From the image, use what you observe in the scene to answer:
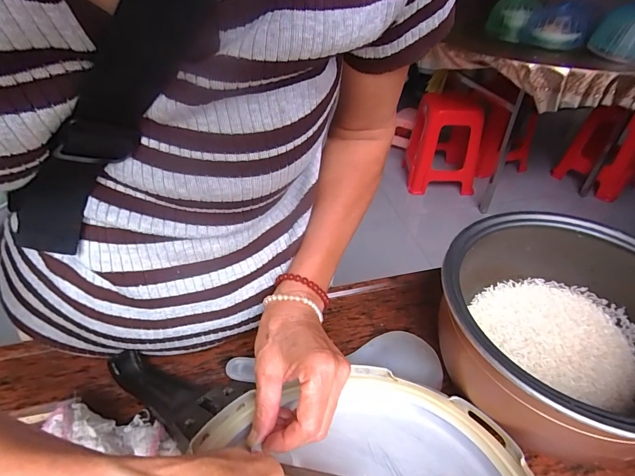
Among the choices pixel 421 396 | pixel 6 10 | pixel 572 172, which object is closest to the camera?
pixel 6 10

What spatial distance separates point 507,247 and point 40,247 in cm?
38.0

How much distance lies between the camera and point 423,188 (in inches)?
73.48

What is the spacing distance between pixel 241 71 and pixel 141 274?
0.539 ft

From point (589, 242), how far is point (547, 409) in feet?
0.599

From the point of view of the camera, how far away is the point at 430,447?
0.261 metres

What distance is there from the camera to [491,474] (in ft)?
0.754

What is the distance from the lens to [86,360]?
34.7cm

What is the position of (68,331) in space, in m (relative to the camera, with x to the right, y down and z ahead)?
(-0.208, 0.080, 0.316)

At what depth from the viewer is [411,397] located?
0.287 m

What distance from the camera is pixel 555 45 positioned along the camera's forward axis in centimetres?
126.2

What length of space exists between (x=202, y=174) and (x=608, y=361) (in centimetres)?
36.0

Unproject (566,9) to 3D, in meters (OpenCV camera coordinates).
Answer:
(0.867, -0.790, 1.238)

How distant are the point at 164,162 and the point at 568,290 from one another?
374 millimetres

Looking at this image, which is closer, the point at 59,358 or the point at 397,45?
the point at 397,45

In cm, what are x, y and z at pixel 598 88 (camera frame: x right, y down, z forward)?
(86.2, -45.7, 106.7)

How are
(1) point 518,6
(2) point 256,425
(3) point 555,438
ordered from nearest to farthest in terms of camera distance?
(3) point 555,438 → (2) point 256,425 → (1) point 518,6

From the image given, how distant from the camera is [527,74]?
1.162 m

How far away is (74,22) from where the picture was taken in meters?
0.155

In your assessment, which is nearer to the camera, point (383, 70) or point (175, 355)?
point (383, 70)

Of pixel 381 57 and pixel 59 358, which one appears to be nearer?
pixel 381 57

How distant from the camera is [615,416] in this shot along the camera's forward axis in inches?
6.98

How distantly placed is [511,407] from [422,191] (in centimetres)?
173.7
